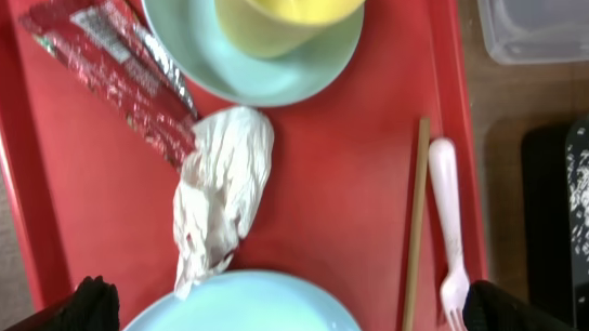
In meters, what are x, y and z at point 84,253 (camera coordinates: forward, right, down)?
(0.205, -0.125, 0.053)

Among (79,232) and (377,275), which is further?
(377,275)

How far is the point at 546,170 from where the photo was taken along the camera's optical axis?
0.917 ft

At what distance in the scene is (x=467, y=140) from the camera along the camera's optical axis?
0.266 meters

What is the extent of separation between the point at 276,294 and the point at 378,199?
0.329 feet

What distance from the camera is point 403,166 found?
26.6cm

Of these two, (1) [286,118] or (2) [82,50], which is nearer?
(2) [82,50]

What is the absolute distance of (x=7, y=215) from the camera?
0.195 meters

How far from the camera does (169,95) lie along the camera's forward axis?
21.1 cm

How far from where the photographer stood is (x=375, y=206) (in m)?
0.259

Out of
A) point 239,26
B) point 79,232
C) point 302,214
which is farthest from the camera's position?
point 302,214

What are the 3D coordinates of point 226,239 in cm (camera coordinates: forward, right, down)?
(20.8, -4.1, 4.4)

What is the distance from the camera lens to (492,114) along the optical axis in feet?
0.958

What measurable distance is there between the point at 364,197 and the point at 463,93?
10.8 centimetres

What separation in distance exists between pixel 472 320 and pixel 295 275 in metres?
0.162

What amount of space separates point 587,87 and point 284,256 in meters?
0.316

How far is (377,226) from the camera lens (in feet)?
0.854

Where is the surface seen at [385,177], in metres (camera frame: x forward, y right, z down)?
(0.262, 0.068, 0.009)

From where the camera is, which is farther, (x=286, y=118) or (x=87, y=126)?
(x=286, y=118)

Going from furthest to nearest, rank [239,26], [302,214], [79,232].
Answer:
[302,214] → [79,232] → [239,26]

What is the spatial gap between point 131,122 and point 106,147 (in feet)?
0.069

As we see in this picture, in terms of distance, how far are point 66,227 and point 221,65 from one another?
13.5 cm

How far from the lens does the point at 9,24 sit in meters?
0.192
